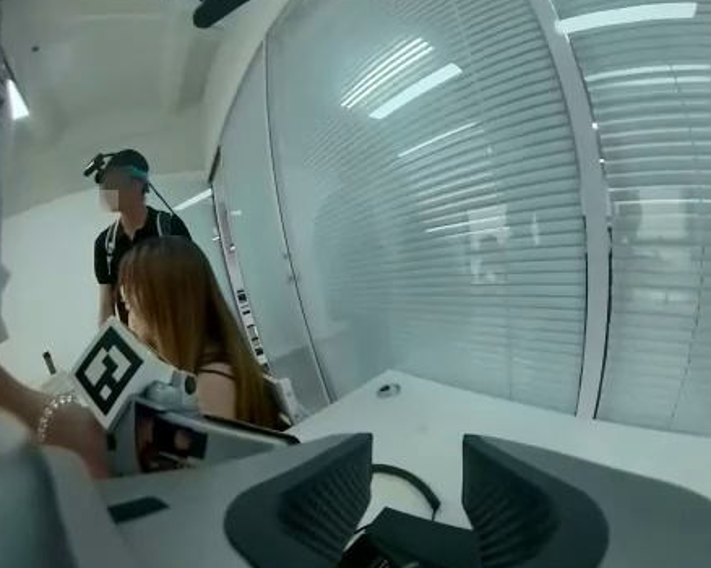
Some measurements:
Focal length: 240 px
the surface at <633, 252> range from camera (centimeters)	21.7
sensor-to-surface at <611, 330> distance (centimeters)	25.2
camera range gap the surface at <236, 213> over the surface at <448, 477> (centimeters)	144.0
